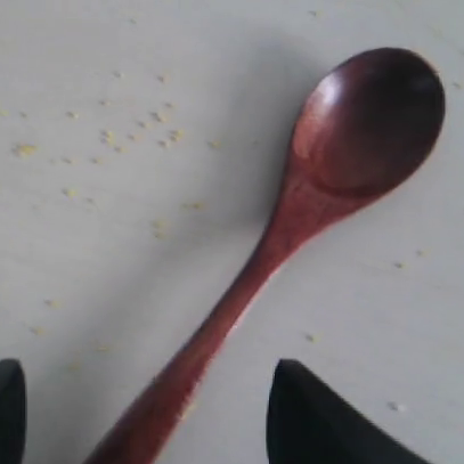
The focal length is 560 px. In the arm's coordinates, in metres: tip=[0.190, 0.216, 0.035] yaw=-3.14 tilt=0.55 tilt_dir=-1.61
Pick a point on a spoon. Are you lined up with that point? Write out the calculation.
Spoon: pixel (368, 122)
Spot straight below the gripper: (144, 389)
Gap right in the image ≈ 0.067 m
Gap up in the image ≈ 0.082 m
Image right, in the arm's axes = (cos(yaw), sin(yaw)) = (cos(-3.14), sin(-3.14)) = (-1.000, -0.002)
Image up, in the arm's axes = (-sin(yaw), cos(yaw)) = (0.002, -1.000)
Move = gap right × image right + gap up × image up = 0.067 × (-1.000, -0.002) + 0.082 × (0.002, -1.000) = (-0.067, -0.082) m
New position = tip + move = (0.190, 0.216) + (-0.067, -0.082) = (0.123, 0.134) m
Distance to move = √((-0.067)² + (-0.082)²) = 0.106 m
Lined up (within 0.02 m)? 0.106 ≥ 0.02, so no
